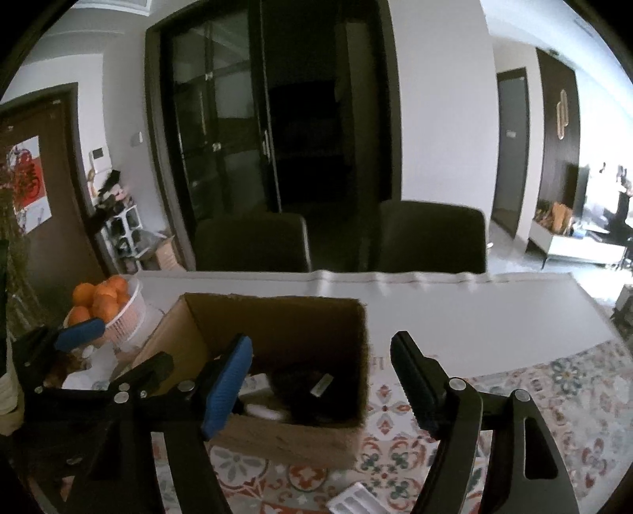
Q: Would the white table located at (475,316) be more than 3 ft from the camera in this shot?
A: nope
Q: Which one is farther, camera-wise: the point at (350,213) or the open cardboard box located at (277,316)? Tell me briefly.
A: The point at (350,213), I'd say.
Q: How far away does the point at (362,259) sit from the point where this was shot in feet? Tell me briefly.
A: The depth is 5.7 ft.
Q: How far back from the lens is the point at (139,150) in feet? Tell me briefly.
A: Close to 4.0 ft.
Q: the depth at the point at (306,321) in feet? Tell me briefly.
A: Depth: 0.9 ft.
Q: In this picture, how far from the camera is the point at (221,452) in feet? Tell me briefly.
A: Close to 0.8 ft.
Q: Which sits closer to the camera, the point at (342,148) or the point at (374,214), in this frame? Tell me briefly.
A: The point at (342,148) sits closer.
Q: Judging from the image, how far is the white table located at (475,316) from the open cardboard box located at (277,316) in feet? Tell me briefly.
A: Estimated: 1.2 ft.
